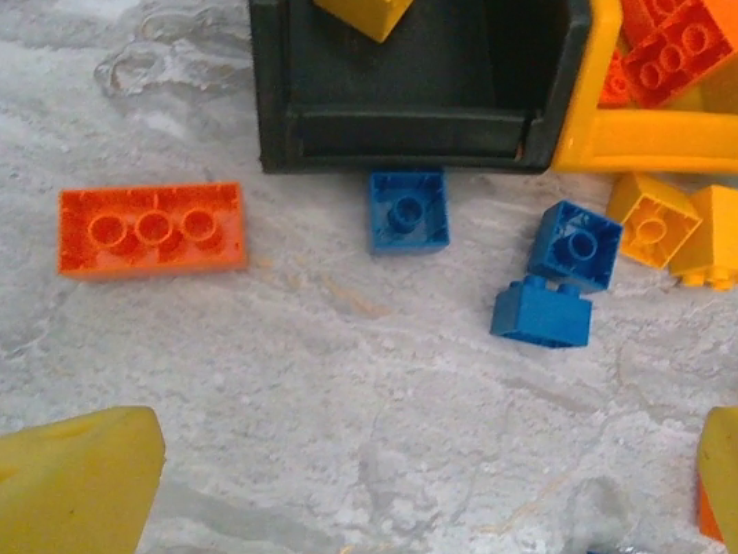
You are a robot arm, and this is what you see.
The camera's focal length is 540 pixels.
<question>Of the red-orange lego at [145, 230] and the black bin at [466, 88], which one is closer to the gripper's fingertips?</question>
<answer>the red-orange lego</answer>
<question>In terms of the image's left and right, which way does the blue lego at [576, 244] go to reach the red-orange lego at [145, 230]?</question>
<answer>left</answer>
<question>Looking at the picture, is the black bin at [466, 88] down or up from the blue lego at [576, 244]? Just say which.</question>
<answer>up</answer>
